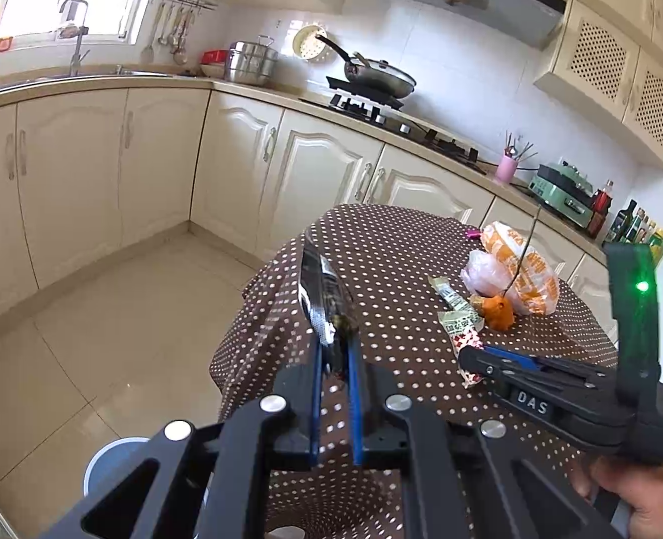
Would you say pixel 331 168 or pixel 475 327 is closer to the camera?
pixel 475 327

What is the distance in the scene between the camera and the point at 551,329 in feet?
1.099

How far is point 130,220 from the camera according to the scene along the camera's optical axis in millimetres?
1083

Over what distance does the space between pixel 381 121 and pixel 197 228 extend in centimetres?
102.6

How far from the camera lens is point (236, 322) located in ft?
1.387

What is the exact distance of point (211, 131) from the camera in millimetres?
1203

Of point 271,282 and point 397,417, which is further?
point 271,282

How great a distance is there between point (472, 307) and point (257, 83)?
1.610m

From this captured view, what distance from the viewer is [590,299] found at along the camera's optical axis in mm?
846

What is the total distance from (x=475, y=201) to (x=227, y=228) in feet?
3.503

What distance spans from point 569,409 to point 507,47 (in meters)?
1.653

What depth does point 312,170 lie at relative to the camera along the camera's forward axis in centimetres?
110.0

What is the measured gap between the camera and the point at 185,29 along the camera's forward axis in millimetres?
1217

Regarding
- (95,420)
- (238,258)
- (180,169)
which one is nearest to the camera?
(95,420)

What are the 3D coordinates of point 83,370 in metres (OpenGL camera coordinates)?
(-0.784, -0.322, -0.698)

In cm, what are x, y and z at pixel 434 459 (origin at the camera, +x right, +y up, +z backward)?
(2.3, -4.2, -5.6)

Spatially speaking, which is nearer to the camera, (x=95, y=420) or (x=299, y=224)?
(x=95, y=420)

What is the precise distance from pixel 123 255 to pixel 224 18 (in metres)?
1.566

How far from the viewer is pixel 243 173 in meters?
1.226

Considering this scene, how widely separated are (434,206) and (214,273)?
0.958 meters

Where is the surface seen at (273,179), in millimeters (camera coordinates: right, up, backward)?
(-231, 360, -1179)

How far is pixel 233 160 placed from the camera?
3.997 ft

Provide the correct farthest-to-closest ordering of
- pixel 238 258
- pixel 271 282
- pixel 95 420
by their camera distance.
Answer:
1. pixel 238 258
2. pixel 95 420
3. pixel 271 282
